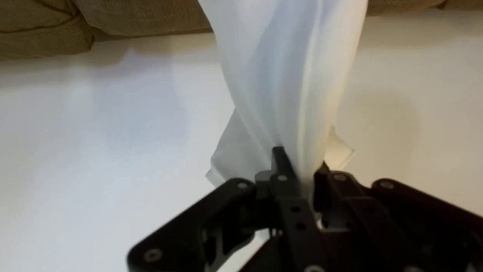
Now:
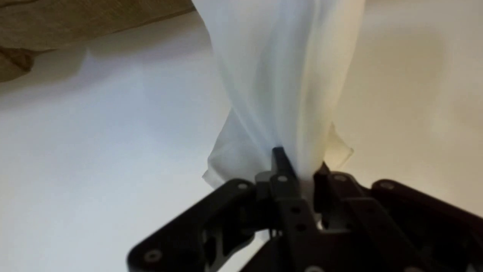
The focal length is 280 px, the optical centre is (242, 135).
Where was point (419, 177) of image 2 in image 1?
hidden
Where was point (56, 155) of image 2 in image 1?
[84, 127]
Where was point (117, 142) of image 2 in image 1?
[144, 123]
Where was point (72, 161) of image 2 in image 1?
[98, 135]
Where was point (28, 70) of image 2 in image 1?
[89, 49]
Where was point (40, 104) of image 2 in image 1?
[79, 83]
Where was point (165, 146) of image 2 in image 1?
[186, 131]
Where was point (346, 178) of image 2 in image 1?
on the gripper
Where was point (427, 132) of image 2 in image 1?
[391, 145]
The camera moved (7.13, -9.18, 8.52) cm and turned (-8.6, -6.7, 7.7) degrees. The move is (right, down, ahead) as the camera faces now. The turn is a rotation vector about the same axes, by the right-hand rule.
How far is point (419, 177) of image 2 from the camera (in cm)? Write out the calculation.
Same point in image 1: hidden, so can't triangulate
Depth by eye ≈ 38.8 cm
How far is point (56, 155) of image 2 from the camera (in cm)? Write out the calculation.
Same point in image 1: (84, 127)
Lens distortion: small
Corrected for the turn = (84, 127) rotated by (8.6, 6.7, -7.7) degrees = (121, 104)
Shift in x = 121 - 56 = 65 px
Pixels from centre = 121 - 242 = -121 px
Depth = (focal length * move right - pixels from centre * move ahead) / shift = (280 * 7.13 - (-121) * 8.52) / 65 = (1996.4 - (-1030.92)) / 65 = 3027.32 / 65 = 46.6 cm
